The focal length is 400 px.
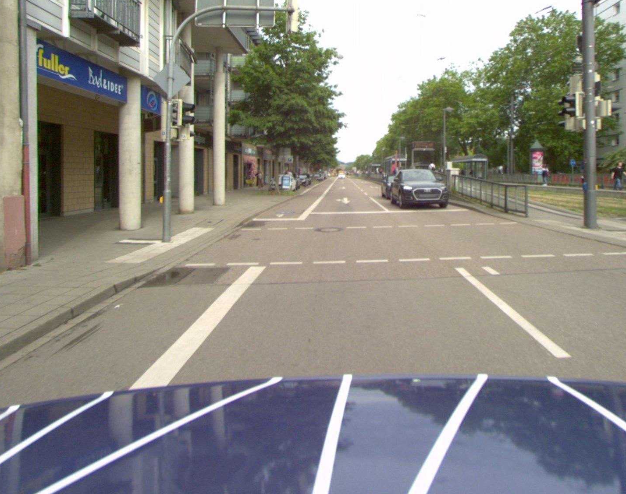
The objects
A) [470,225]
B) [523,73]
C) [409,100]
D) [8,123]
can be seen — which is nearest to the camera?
[8,123]

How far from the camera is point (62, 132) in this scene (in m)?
13.1

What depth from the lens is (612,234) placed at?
29.2 ft

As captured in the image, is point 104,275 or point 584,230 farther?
point 584,230

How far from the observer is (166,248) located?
352 inches

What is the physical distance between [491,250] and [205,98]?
23053mm

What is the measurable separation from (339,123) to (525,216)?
1763 cm

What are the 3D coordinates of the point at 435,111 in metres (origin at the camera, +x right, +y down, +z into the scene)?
(18.89, -20.69, 57.25)

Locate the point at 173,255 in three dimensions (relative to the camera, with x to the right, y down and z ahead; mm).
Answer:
(-2710, 107, 8313)

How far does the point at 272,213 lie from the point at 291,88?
42.0 ft

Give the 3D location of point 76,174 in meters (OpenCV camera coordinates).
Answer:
(-7.88, -2.53, 13.99)

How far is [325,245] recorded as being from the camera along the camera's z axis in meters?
8.96

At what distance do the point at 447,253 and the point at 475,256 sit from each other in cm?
54

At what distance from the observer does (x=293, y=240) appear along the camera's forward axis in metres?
9.75

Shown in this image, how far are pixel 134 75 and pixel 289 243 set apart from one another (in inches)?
221

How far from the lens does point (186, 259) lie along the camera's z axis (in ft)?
26.1

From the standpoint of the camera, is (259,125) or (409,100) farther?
(409,100)

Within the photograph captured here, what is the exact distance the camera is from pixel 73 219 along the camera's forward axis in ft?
45.1

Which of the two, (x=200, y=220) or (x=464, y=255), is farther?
(x=200, y=220)

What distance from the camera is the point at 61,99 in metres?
12.8

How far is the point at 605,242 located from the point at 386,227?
5327 millimetres

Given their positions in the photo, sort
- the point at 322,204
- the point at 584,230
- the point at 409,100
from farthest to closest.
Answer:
the point at 409,100
the point at 322,204
the point at 584,230

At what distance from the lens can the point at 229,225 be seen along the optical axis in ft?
40.1
